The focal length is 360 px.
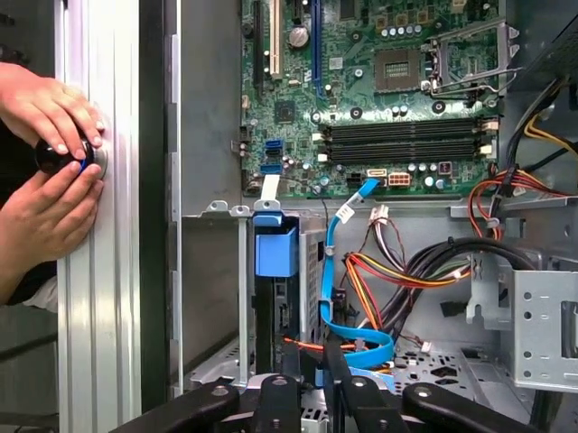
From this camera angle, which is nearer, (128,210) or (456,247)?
(456,247)

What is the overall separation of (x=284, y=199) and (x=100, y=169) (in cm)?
24.0

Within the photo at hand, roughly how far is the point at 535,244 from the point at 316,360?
7.34 inches

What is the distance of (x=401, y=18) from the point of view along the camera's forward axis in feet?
1.072

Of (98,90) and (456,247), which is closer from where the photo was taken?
(456,247)

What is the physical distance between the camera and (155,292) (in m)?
0.226

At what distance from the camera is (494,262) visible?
276 millimetres

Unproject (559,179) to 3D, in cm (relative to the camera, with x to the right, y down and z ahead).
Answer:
(23.7, -3.7, 30.9)

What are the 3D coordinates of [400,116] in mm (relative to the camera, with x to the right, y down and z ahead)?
(105, -99, 335)

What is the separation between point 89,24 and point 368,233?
43.6 centimetres

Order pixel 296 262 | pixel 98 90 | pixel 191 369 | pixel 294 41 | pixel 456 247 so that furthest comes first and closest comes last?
pixel 98 90 > pixel 294 41 > pixel 456 247 > pixel 191 369 > pixel 296 262

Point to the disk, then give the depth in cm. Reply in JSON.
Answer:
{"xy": [275, 306], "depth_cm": 22.6}

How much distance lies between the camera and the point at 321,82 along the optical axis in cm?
35.4

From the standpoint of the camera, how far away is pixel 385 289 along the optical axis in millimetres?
351

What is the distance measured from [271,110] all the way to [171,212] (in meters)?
0.186

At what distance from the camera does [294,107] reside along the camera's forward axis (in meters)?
0.361

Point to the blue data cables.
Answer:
[368,358]

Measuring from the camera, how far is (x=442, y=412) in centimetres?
9.9

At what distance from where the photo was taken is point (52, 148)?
1.321ft
